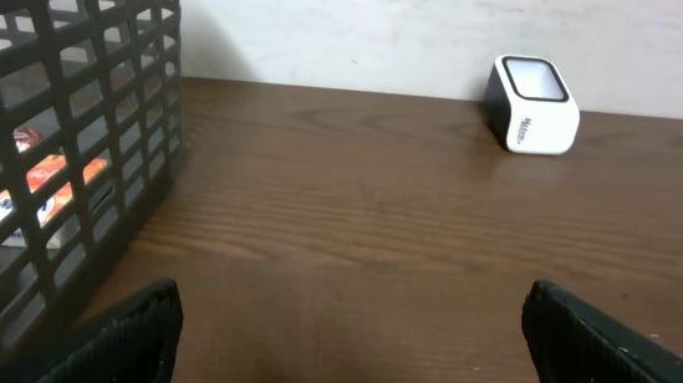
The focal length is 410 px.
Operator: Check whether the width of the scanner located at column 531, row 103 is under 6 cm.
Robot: No.
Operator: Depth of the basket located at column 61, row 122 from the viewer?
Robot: 20.8 cm.
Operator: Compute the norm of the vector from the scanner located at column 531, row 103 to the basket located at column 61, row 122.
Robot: It comes to 44.4 cm.
